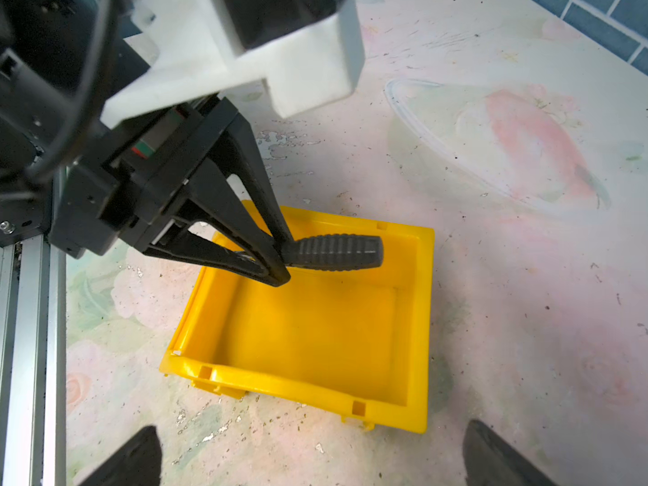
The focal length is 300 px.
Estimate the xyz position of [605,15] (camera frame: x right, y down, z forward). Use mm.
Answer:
(387, -294, 468)

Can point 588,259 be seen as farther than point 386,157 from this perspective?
No

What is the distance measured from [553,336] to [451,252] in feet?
0.33

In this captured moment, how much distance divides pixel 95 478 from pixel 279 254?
115 millimetres

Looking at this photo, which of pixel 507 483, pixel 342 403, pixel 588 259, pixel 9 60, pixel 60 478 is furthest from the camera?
pixel 588 259

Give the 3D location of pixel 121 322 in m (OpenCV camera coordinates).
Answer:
(-0.191, 0.070, 0.270)

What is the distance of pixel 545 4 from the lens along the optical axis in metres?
0.53

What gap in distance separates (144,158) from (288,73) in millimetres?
58

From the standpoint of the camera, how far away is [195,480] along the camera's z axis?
0.680 feet

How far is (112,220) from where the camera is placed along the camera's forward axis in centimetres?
11.0

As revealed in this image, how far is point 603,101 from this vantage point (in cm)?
40.1

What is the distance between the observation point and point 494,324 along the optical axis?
0.27 m

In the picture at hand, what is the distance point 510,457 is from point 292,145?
0.35 meters

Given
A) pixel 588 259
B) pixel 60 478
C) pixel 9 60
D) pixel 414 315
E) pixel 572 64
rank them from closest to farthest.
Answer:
pixel 9 60 < pixel 414 315 < pixel 60 478 < pixel 588 259 < pixel 572 64

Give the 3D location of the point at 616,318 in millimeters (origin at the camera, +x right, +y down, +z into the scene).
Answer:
(244, 60, 267)

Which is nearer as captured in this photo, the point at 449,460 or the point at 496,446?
the point at 496,446

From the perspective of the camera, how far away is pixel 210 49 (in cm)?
9.1

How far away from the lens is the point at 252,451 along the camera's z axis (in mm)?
217

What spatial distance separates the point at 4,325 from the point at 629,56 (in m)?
0.81

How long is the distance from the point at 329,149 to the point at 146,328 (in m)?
0.27

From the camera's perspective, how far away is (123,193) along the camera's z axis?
0.357 feet

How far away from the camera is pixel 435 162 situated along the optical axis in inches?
14.12
